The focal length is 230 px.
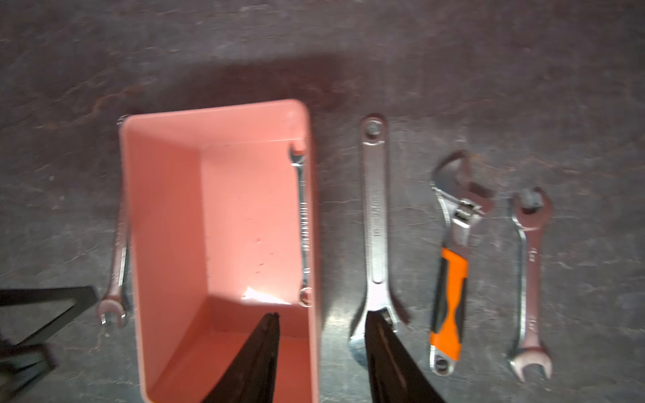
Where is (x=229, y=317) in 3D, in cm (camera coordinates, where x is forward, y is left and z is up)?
(27.5, 10.8, -13.6)

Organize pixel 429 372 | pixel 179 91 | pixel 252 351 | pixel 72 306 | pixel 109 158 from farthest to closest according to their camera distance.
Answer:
pixel 109 158 → pixel 179 91 → pixel 429 372 → pixel 72 306 → pixel 252 351

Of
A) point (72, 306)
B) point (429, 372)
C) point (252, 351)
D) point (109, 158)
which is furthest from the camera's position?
point (109, 158)

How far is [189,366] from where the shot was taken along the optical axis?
0.235m

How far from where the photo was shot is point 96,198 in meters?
0.301

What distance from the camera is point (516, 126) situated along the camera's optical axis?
21.5cm

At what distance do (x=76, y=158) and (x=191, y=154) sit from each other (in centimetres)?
18.7

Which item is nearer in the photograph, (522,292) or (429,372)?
(522,292)

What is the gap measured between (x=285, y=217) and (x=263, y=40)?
0.610ft

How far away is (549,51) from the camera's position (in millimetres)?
208

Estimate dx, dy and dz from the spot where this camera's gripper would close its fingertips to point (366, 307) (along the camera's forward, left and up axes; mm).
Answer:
(147, -51, -59)

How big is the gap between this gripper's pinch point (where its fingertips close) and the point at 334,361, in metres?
0.206

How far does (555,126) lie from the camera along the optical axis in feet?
0.690

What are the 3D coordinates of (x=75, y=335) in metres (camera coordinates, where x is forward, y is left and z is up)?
(0.320, 0.345, -0.183)

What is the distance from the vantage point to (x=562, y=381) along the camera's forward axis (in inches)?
8.72

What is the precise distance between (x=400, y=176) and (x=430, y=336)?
0.160 m

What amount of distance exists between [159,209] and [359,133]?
21.1 centimetres

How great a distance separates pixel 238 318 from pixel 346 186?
0.647 ft

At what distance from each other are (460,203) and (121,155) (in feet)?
1.332

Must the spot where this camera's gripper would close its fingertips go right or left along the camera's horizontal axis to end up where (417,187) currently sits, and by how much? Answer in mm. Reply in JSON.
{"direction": "right", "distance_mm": 102}

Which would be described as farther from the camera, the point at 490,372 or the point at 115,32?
the point at 115,32

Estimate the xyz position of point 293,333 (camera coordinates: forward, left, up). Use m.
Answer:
(0.262, 0.029, -0.147)

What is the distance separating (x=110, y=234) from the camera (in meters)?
0.301

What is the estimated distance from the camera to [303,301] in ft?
0.844

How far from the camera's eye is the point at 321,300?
257mm

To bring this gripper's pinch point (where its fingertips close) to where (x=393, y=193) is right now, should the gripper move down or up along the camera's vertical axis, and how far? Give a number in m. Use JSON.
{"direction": "up", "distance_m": 0.055}
